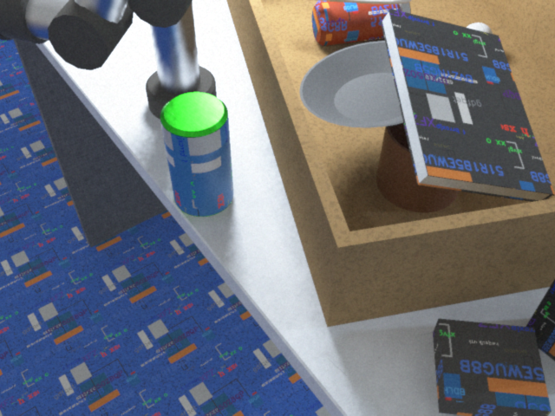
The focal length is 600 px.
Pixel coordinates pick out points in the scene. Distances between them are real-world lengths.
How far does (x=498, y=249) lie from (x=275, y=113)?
0.898ft

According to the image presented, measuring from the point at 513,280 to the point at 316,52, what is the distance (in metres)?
0.434

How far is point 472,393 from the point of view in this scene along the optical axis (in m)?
0.492

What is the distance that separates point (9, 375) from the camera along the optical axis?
1.204 m

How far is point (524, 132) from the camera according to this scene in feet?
1.933

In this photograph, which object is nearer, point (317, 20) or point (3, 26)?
point (3, 26)

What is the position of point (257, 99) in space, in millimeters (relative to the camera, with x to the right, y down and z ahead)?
(-27, -141, 782)

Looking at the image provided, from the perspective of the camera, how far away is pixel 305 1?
37.16 inches

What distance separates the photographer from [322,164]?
21.02 inches

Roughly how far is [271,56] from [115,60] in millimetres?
303

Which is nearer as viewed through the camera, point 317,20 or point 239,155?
point 239,155

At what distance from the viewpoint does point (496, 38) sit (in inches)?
25.69

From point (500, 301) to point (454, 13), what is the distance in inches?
20.20

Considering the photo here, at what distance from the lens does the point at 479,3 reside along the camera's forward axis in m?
0.941

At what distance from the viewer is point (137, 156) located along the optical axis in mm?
713

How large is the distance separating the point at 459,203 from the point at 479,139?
119 mm

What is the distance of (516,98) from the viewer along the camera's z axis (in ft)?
2.008

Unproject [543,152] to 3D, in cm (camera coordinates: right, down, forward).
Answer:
(31.0, -6.4, 71.7)

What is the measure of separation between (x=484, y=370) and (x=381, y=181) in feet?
0.771

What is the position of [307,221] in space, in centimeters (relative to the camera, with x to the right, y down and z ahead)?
(2.8, 1.3, 57.7)
